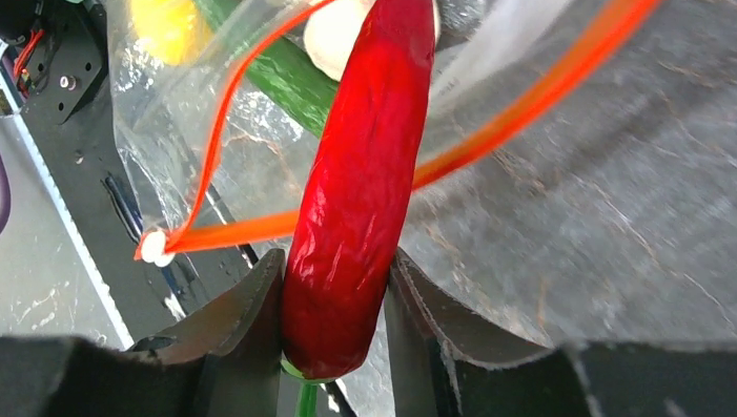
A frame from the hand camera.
As far as I can tell, the surface at 324,346 is 119mm from the camera.
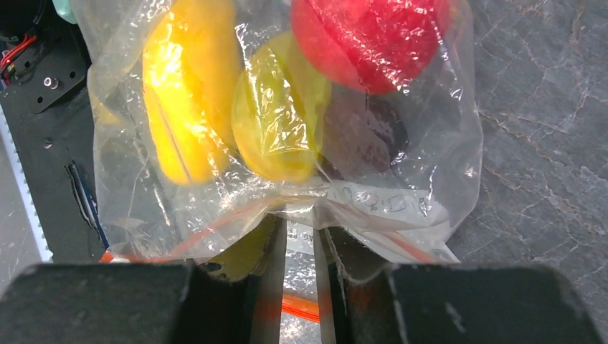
As far as I can tell, the surface at 512,18 is 191mm from the camera.
